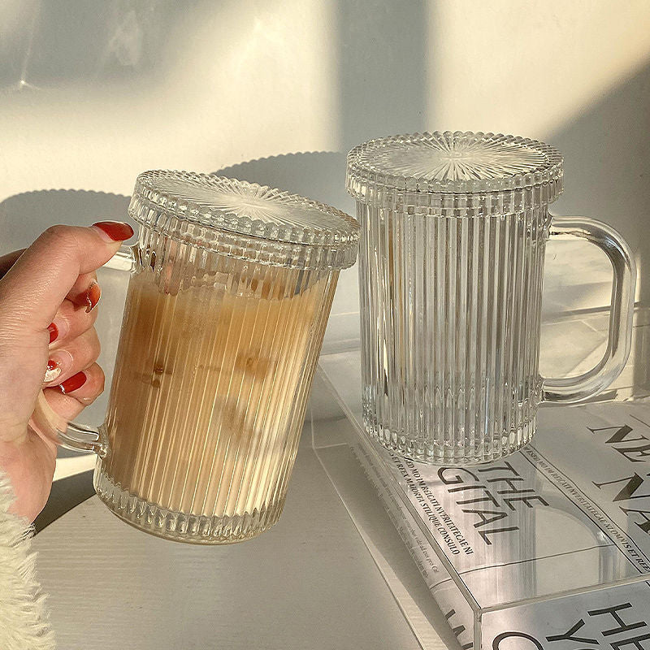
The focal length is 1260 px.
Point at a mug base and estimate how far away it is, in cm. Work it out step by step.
Pixel: (183, 520)
Endpoints: (98, 496), (270, 526)
Span in the image = sqrt((270 - 98)^2 + (526 - 496)^2) = 175 px
Actual span ≈ 7.0 cm
Distance from the camera = focal length * actual span / span in the image = 1260 * 7.0 / 175 = 50.4 cm
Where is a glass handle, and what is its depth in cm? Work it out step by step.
Pixel: (71, 428)
Endpoints: (62, 446), (123, 244)
Span in the image = sqrt((123 - 62)^2 + (446 - 244)^2) = 211 px
Actual span ≈ 8.9 cm
Distance from the camera = focal length * actual span / span in the image = 1260 * 8.9 / 211 = 53.1 cm
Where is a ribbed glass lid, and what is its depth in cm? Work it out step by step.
Pixel: (244, 218)
Endpoints: (134, 192), (357, 243)
Span in the image = sqrt((357 - 134)^2 + (243 - 192)^2) = 229 px
Actual span ≈ 8.6 cm
Distance from the camera = focal length * actual span / span in the image = 1260 * 8.6 / 229 = 47.3 cm
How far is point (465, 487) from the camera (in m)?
0.548
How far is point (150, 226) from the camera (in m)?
0.478
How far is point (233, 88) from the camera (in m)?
0.595
